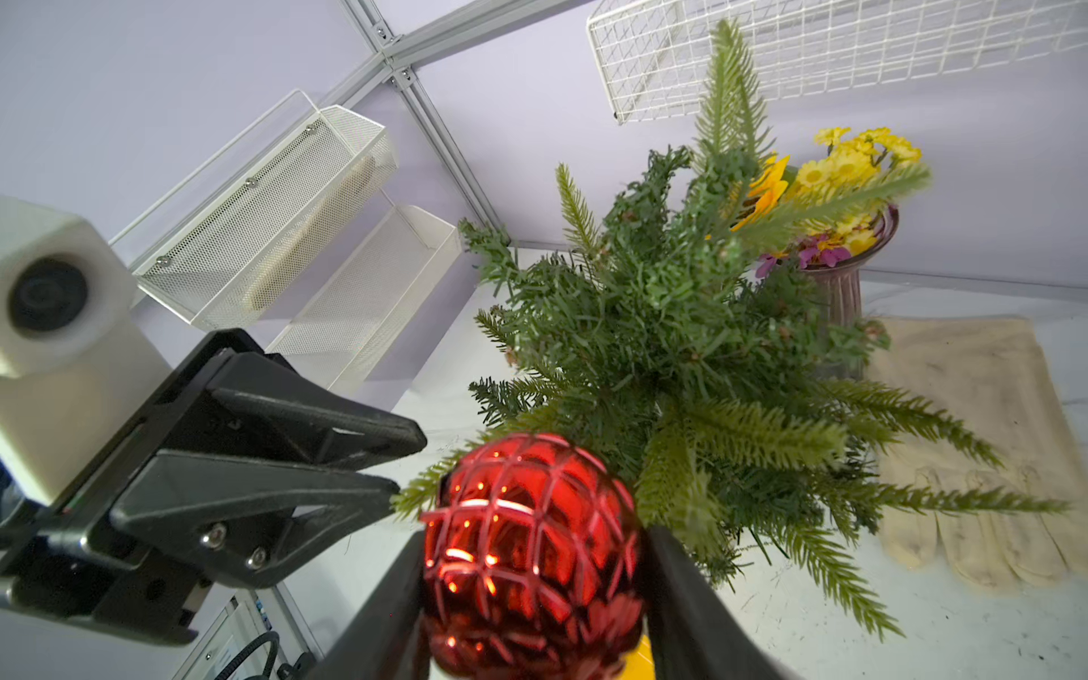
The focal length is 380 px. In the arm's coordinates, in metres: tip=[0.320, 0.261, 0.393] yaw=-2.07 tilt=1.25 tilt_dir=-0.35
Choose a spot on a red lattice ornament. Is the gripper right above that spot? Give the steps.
Red lattice ornament: pixel (530, 598)
Spot straight below the gripper: (539, 551)
Gap right in the picture ≈ 0.010 m (as if seen from straight overhead; perspective puts the point's pixel left of the landing spot)
Gap up in the picture ≈ -0.015 m
Picture right, in the arm's axes = (cos(yaw), sin(yaw)) = (cos(-2.07), sin(-2.07)) = (-0.479, -0.878)
Picture up, in the arm's axes = (-sin(yaw), cos(yaw)) = (0.878, -0.479)
Move = gap right · picture right + gap up · picture up = 0.010 · (-0.479, -0.878) + (-0.015) · (0.878, -0.479) = (-0.018, -0.002) m
Target = tip + move = (0.320, 0.261) + (-0.018, -0.002) = (0.302, 0.259) m
Distance to move = √((-0.018)² + (-0.002)²) = 0.018 m
Lined up (within 0.02 m)? 0.018 < 0.02, so yes
